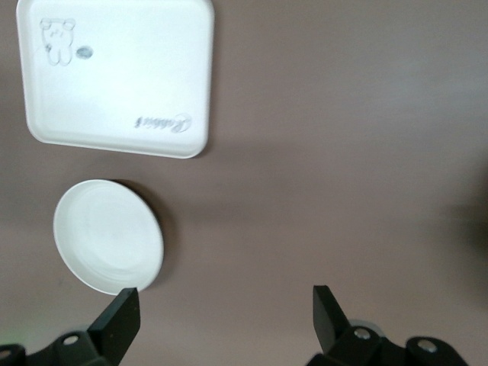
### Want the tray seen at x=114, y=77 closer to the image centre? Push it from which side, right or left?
left

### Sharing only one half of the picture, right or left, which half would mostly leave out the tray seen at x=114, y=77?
right

